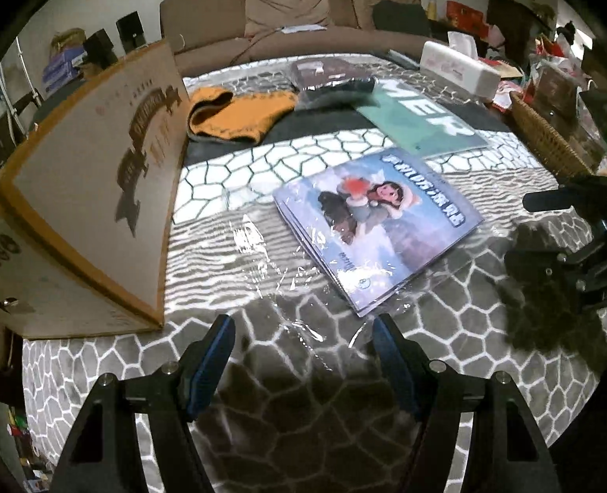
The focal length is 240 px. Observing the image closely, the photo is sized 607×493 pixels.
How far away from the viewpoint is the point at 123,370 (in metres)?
0.13

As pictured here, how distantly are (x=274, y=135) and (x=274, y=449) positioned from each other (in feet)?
0.98

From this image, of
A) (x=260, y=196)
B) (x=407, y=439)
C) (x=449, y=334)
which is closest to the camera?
(x=407, y=439)

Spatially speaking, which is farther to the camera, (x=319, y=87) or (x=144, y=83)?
(x=319, y=87)

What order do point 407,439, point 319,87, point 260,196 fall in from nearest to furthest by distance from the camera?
1. point 407,439
2. point 260,196
3. point 319,87

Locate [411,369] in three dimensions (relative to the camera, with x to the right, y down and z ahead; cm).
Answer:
(3.8, 4.3, 7.2)

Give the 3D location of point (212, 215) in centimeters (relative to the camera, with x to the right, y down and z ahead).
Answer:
(-8.1, -2.8, 20.4)

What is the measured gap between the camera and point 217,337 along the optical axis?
0.10m

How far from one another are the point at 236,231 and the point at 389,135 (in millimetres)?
204

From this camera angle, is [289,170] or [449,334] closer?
[449,334]

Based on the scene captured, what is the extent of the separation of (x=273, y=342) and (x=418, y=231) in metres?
0.12

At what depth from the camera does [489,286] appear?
149 millimetres

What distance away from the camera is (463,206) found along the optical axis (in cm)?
16.8

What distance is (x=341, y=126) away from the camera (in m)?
0.27

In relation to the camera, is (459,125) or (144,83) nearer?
(144,83)

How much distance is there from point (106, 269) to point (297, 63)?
1.329ft

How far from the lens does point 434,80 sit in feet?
1.27

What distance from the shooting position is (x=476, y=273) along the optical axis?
15.6 cm

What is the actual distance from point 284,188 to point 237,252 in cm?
6.2

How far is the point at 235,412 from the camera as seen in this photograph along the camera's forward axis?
4.66 inches

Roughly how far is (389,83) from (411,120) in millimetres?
156

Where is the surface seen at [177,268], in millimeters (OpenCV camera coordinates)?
(-102, 17, 177)

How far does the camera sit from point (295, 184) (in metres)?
0.19
